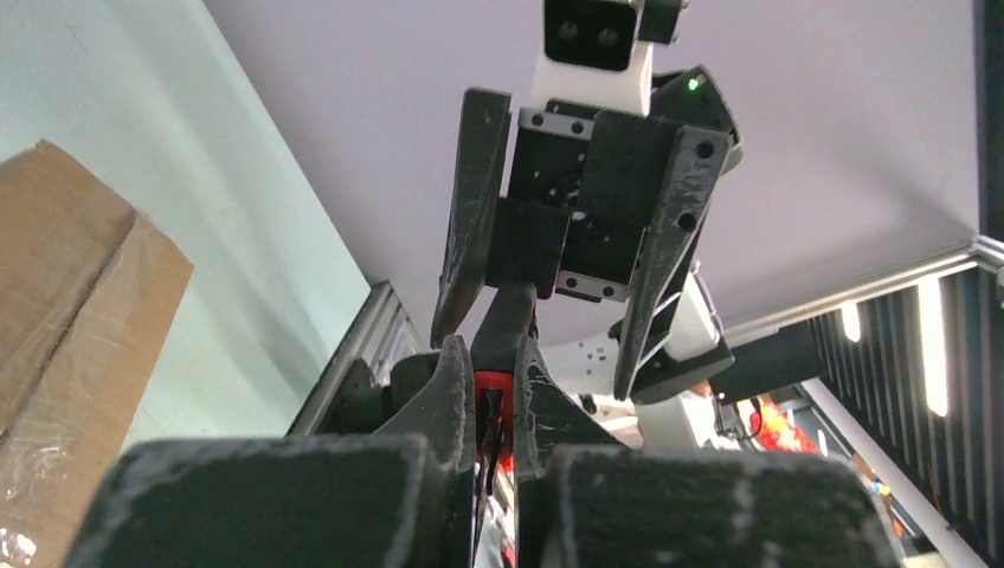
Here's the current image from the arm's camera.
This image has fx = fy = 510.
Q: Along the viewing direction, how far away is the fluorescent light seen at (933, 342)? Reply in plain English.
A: The photo places the fluorescent light seen at (933, 342) at a depth of 298.1 cm.
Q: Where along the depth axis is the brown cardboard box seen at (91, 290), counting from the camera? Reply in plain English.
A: Seen from the camera, the brown cardboard box seen at (91, 290) lies at a depth of 23.5 cm.
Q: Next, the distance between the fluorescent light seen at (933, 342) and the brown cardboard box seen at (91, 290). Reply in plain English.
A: The distance separating the fluorescent light seen at (933, 342) and the brown cardboard box seen at (91, 290) is roughly 388.3 cm.
